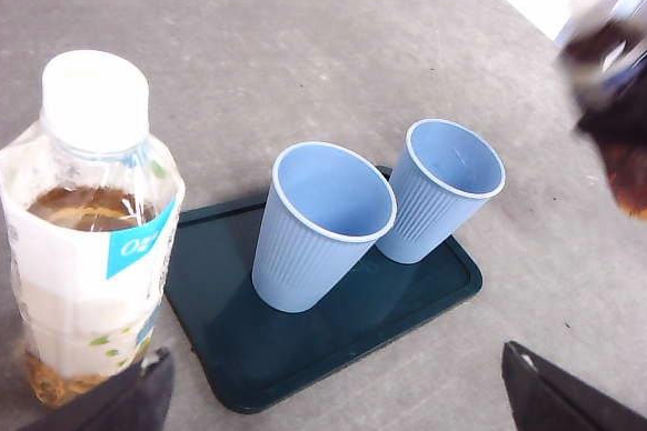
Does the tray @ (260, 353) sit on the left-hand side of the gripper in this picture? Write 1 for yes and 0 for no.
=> 1
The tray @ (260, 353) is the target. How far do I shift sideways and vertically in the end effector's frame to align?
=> 5.5 cm left / 12.5 cm down
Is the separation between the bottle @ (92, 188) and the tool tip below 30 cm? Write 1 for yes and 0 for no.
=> 1
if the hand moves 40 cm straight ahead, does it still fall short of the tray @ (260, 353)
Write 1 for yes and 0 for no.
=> 0
